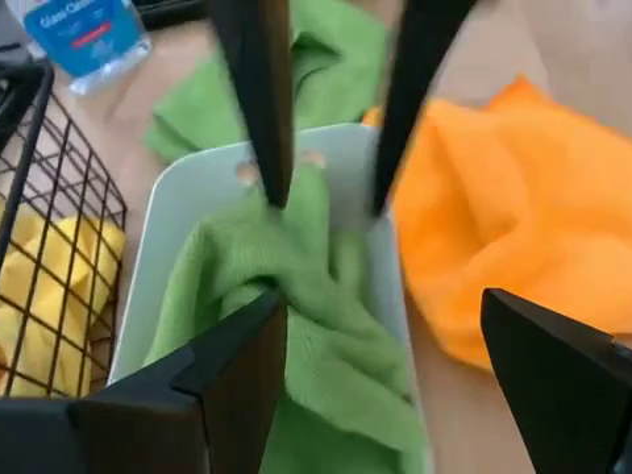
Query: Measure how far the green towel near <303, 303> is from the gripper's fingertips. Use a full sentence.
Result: The separation between the fingertips and the green towel near <303, 303> measures 0.081 m.
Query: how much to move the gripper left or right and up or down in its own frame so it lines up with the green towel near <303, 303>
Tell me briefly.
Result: Move the gripper 0.029 m left and 0.033 m down.
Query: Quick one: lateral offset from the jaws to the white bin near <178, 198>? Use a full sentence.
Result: Measured left/right from the fingertips, the white bin near <178, 198> sits 0.114 m left.
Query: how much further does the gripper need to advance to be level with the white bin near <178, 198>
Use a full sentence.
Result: The approach depth from the fingertips to the white bin near <178, 198> is about 0.158 m.
